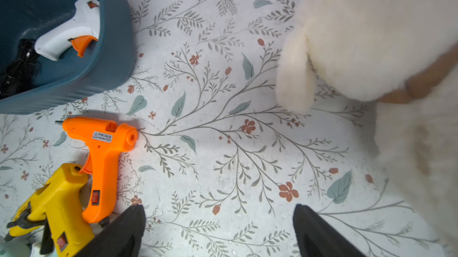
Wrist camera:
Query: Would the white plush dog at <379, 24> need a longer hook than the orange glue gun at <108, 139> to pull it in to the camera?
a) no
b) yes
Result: a) no
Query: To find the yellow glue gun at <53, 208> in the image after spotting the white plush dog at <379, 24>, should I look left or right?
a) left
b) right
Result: a) left
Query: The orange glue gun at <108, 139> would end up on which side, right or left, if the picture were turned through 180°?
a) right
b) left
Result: a) right
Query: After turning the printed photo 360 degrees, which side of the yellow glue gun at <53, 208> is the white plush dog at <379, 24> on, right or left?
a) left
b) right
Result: b) right
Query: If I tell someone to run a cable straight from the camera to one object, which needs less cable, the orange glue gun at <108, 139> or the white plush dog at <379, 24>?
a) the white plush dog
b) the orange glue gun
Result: a) the white plush dog
